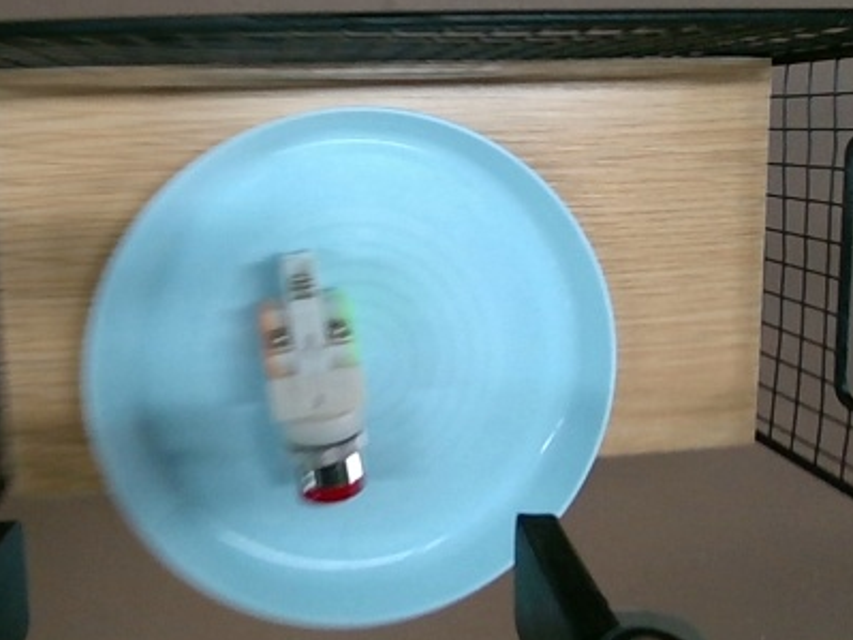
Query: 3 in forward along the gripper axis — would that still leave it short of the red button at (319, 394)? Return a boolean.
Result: True
